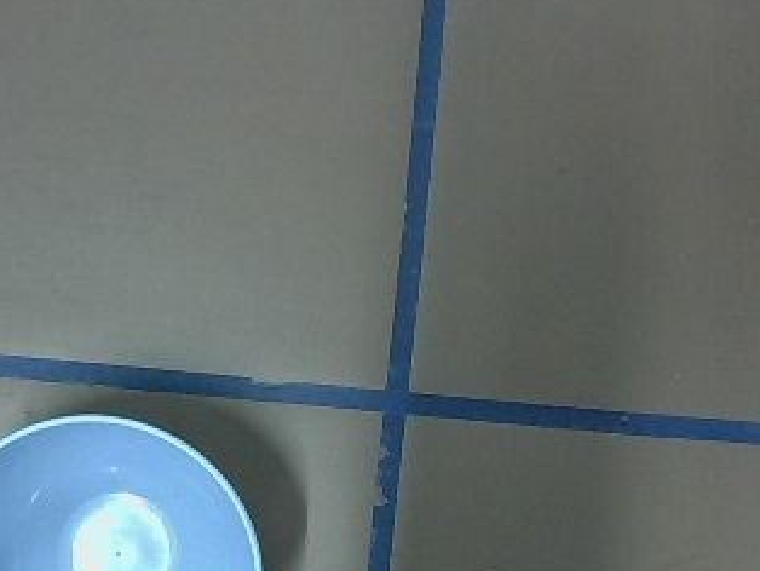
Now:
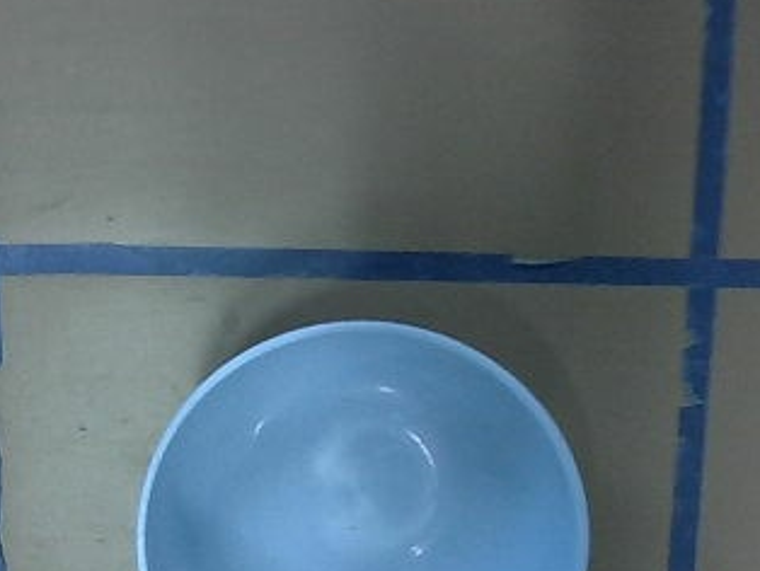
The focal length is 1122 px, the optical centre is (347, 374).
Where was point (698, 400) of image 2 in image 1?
[387, 501]
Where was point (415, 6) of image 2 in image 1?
[184, 192]
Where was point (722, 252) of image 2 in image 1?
[411, 388]
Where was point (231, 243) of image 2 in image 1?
[37, 354]
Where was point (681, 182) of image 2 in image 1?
[377, 335]
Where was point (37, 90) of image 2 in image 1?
out of view
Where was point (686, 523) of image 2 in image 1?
out of view
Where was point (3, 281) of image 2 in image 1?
out of view
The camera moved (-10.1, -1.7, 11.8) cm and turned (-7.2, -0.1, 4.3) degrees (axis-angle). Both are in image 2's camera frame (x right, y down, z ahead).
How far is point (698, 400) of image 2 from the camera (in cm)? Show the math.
Match in image 1: (387, 501)
Lens distortion: small
With the camera's turn undone = (387, 501) rotated by (7.2, 0.1, -4.3) degrees = (393, 356)
Disparity in x = 393 - 698 = -305 px
Pixels from centre = 393 - 347 = 46 px
Depth = (focal length * move right - pixels from centre * move ahead) / disparity = (1122 * (-10.1) - 46 * 11.8) / (-305) = (-11332.2 - 542.8) / (-305) = -11875 / (-305) = 38.9 cm
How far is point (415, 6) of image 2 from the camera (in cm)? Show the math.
Match in image 1: (184, 192)
Lens distortion: small
With the camera's turn undone = (184, 192) rotated by (7.2, 0.1, -4.3) degrees = (162, 57)
Disparity in x = 162 - 415 = -253 px
Pixels from centre = 162 - 347 = -185 px
Depth = (focal length * move right - pixels from centre * move ahead) / disparity = (1122 * (-10.1) - (-185) * 11.8) / (-253) = (-11332.2 - (-2183)) / (-253) = -9149.2 / (-253) = 36.2 cm
